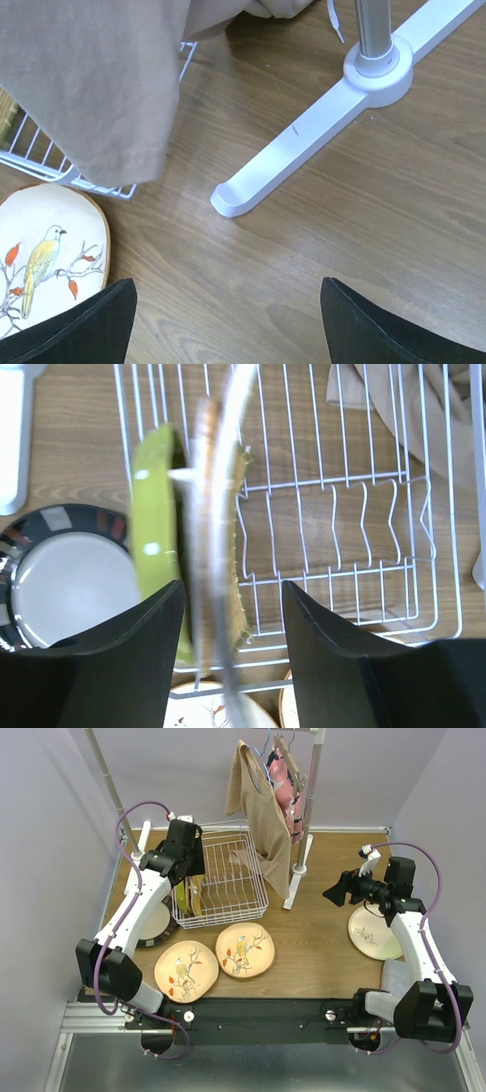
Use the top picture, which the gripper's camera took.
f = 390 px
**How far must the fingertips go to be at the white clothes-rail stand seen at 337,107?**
24 cm

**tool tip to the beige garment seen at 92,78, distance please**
14 cm

